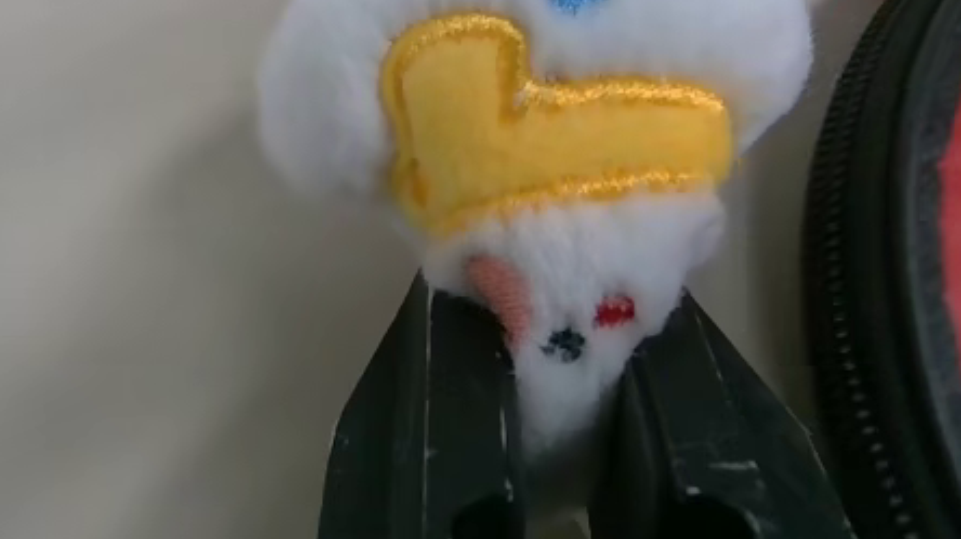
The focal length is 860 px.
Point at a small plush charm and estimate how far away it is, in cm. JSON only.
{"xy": [544, 63], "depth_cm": 7.3}
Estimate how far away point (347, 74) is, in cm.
7.5
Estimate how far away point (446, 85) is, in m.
0.072
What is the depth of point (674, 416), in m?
0.064
